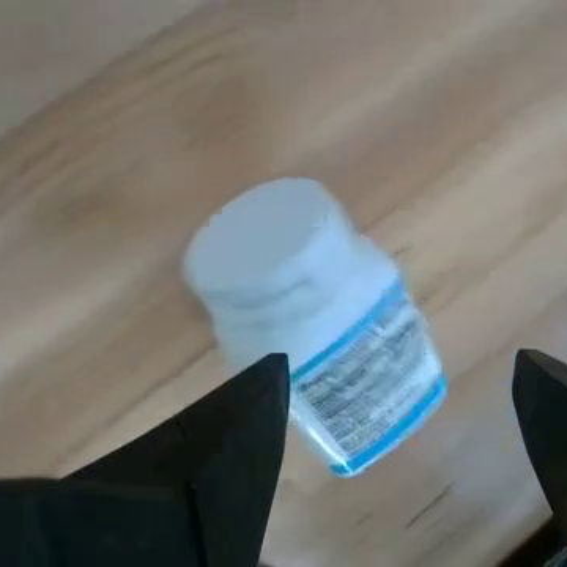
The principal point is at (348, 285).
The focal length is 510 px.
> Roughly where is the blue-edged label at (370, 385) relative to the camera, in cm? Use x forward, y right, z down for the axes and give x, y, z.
(13.9, 0.5, 2.7)
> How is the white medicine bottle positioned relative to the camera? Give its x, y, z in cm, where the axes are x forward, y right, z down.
(11.9, -1.3, -0.1)
